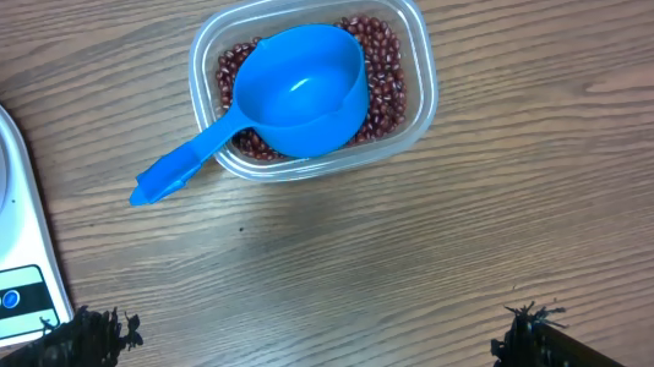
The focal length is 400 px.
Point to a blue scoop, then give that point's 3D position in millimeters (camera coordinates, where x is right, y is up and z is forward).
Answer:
(295, 89), at (-24, 70, 300)

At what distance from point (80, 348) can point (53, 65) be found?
0.309 meters

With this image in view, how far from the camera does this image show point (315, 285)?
34.4cm

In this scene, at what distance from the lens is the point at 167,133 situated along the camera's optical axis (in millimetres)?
320

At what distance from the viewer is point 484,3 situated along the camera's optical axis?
345 millimetres

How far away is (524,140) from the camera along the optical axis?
14.10 inches

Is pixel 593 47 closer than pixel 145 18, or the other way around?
pixel 145 18

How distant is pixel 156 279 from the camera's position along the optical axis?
327 millimetres

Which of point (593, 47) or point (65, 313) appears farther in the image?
point (593, 47)

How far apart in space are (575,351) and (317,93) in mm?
250

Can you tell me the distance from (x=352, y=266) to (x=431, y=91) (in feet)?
0.531

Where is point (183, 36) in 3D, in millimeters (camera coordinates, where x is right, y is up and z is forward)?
(-116, 118, 317)

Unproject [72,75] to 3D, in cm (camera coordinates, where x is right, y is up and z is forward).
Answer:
(-20.1, 8.6, 30.8)

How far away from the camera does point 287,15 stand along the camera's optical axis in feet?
0.880

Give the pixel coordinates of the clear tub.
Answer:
(417,47)

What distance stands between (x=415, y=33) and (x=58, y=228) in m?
0.313

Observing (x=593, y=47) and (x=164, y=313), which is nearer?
(x=164, y=313)

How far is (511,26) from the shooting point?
0.350 metres

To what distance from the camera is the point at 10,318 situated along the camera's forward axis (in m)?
0.299
